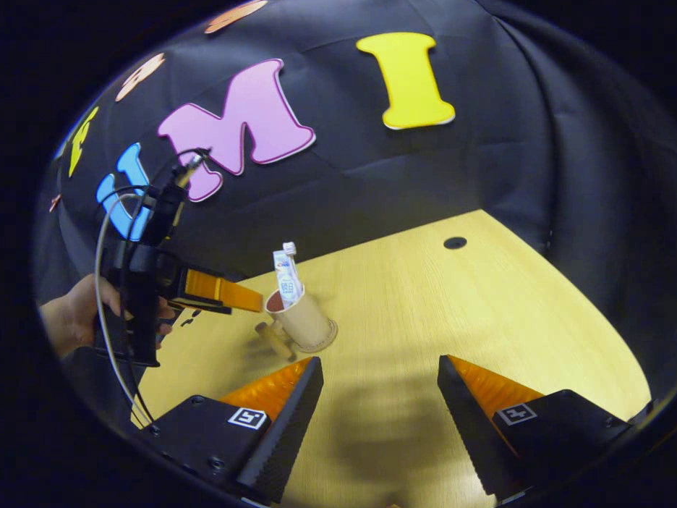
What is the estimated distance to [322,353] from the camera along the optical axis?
0.36m

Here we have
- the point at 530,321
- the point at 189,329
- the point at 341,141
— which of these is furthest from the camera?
the point at 189,329

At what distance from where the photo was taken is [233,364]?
1.335 ft

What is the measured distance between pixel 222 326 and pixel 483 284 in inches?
25.42

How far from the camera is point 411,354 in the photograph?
28.6 centimetres

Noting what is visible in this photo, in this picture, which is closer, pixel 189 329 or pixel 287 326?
pixel 287 326

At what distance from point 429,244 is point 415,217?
111 millimetres

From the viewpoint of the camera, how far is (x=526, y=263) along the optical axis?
0.33 m

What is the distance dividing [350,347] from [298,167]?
0.45 m

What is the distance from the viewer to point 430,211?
1.909 ft

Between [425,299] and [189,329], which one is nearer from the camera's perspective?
[425,299]

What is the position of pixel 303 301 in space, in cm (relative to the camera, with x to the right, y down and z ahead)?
(-5.7, 8.4, 35.8)

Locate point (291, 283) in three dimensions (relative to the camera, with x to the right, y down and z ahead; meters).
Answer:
(-0.077, 0.054, 0.374)

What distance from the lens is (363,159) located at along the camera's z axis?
500mm

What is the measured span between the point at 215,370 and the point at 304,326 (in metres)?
0.28

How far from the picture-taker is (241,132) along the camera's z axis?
1.439 ft

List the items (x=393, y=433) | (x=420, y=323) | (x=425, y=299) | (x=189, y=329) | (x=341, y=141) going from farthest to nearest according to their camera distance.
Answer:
(x=189, y=329) → (x=341, y=141) → (x=425, y=299) → (x=420, y=323) → (x=393, y=433)

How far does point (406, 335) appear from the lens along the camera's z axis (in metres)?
0.32

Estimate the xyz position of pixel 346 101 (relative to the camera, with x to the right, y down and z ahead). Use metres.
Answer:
(0.001, -0.381, 0.410)

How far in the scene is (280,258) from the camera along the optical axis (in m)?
0.39

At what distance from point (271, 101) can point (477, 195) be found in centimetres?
58.7

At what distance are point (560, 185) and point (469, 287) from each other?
0.43 m

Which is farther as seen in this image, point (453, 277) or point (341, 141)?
point (341, 141)
